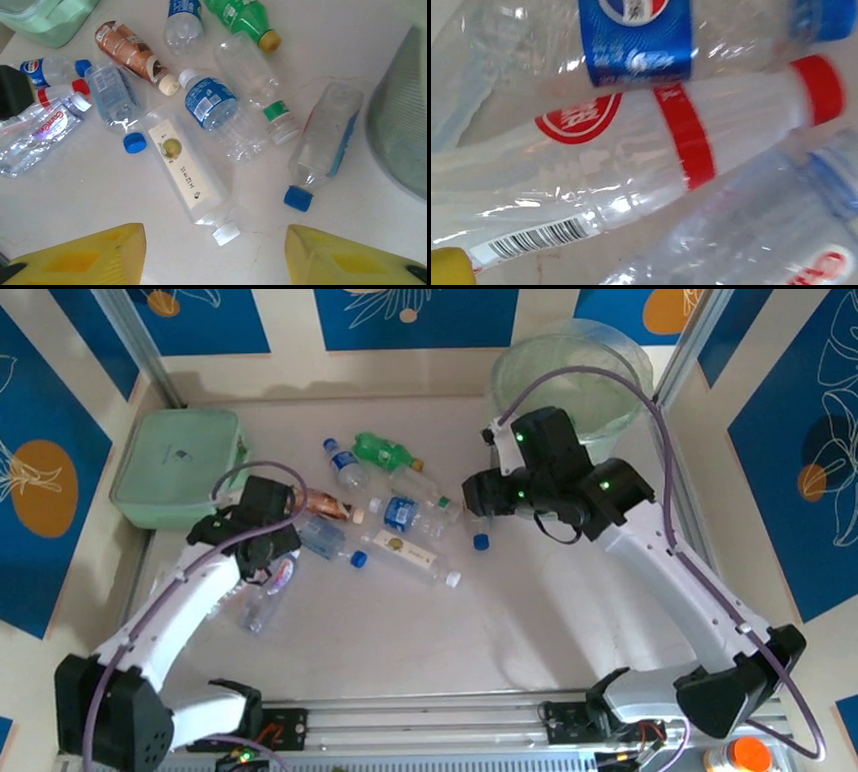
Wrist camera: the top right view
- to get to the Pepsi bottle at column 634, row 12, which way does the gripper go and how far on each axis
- 1.8 centimetres left, 3.6 centimetres up and 8.6 centimetres forward in the gripper frame.
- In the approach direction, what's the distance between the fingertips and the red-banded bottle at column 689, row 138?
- 7.3 centimetres in the pointing direction.
